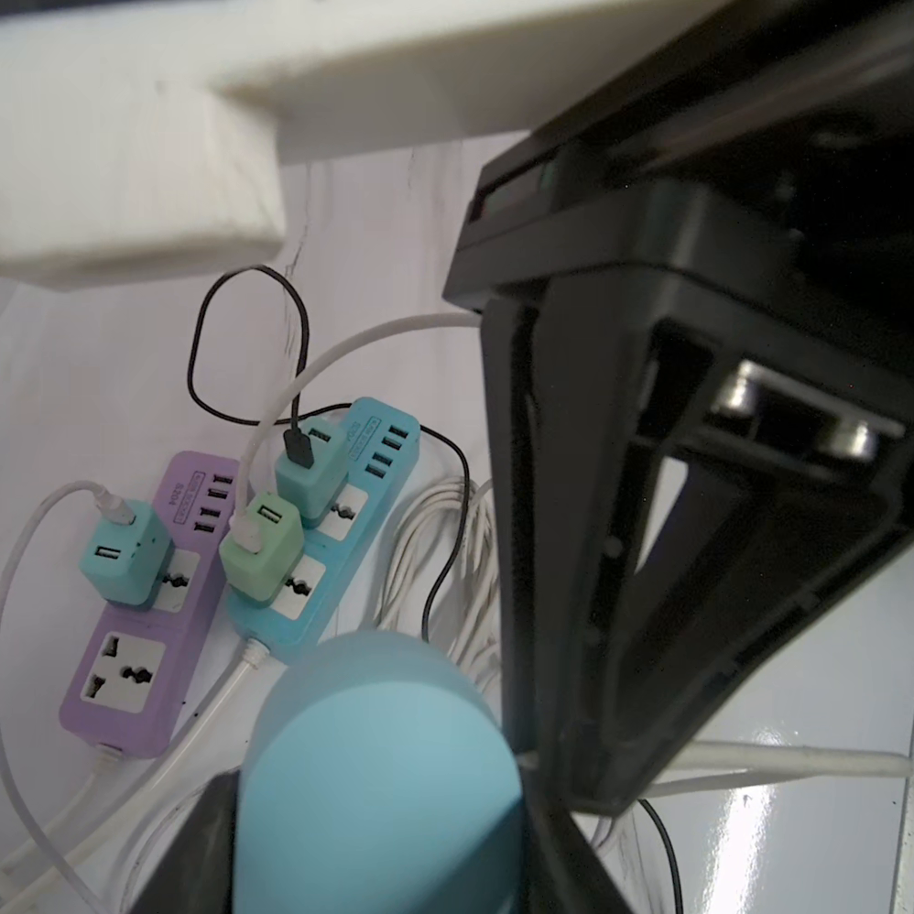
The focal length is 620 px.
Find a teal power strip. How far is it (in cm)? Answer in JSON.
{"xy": [286, 623], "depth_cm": 32.7}
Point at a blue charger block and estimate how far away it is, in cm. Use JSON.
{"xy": [377, 829], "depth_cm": 7.5}
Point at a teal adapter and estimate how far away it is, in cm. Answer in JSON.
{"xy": [310, 485], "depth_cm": 31.9}
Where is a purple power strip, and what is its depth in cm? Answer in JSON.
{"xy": [139, 661], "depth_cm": 31.6}
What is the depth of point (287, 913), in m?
0.073
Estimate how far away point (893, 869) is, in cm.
29.6
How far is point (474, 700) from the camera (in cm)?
8.4
